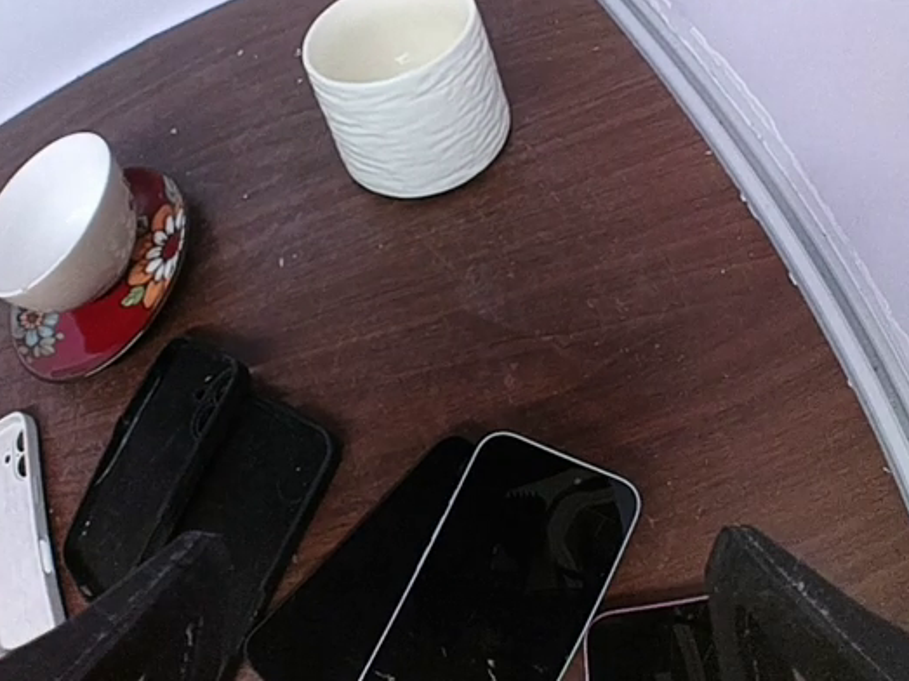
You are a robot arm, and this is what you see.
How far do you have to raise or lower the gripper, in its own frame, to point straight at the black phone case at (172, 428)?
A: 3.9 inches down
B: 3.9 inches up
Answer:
A
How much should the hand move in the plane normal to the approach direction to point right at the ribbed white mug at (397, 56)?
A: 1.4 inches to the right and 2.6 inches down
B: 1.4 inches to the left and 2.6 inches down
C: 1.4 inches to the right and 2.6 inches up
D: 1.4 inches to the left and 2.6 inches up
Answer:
D
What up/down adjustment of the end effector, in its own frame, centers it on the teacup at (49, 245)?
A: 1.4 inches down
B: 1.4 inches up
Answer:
A
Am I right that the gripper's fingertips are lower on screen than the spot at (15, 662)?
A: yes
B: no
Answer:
B
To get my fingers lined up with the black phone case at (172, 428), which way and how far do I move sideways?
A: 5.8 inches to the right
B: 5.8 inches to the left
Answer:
B
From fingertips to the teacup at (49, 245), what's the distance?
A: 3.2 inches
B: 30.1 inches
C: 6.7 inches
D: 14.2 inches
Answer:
D
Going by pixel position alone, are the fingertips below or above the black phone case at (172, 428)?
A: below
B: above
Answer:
A
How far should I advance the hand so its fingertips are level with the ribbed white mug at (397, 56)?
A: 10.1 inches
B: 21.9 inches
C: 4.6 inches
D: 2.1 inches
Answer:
A
